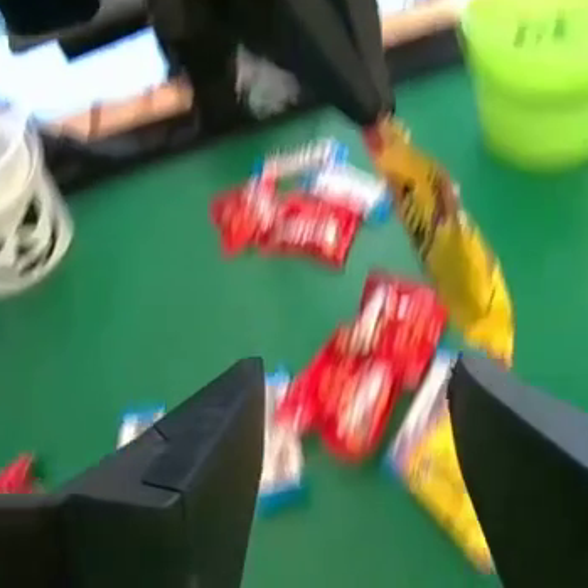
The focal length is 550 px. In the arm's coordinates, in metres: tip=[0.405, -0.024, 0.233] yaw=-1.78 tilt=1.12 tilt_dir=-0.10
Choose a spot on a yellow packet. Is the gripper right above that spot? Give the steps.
Yellow packet: at (457, 256)
Going straight down, the gripper lands: below the picture
Offset right in the picture ~ 0.031 m
Offset up in the picture ~ 0.072 m
Picture right, in the arm's axes = (cos(yaw), sin(yaw)) = (cos(-1.78), sin(-1.78)) = (-0.208, -0.978)
Picture up, in the arm's axes = (-sin(yaw), cos(yaw)) = (0.978, -0.208)
Move = offset right * picture right + offset up * picture up = 0.031 * (-0.208, -0.978) + 0.072 * (0.978, -0.208) = (0.064, -0.045) m
New position = tip + move = (0.405, -0.024) + (0.064, -0.045) = (0.469, -0.069) m
Length of the move = sqrt(0.064**2 + (-0.045)**2) = 0.078 m
Lined up (within 0.02 m)? 0.078 >= 0.02, so no
